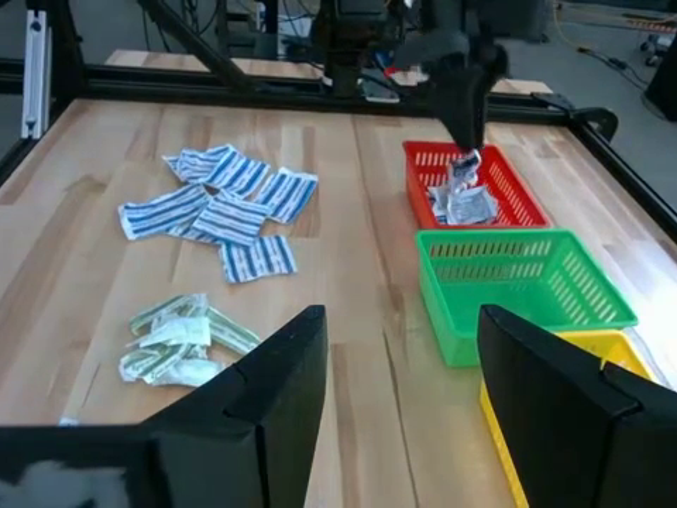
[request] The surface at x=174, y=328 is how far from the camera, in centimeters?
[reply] 33.9 cm
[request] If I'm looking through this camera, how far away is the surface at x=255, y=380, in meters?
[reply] 0.069 m
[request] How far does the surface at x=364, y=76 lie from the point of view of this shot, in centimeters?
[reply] 68.1 cm
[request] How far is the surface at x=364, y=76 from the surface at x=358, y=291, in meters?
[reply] 0.405 m
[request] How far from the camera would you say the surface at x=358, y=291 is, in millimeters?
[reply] 408 mm
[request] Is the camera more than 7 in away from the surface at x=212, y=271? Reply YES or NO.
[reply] YES
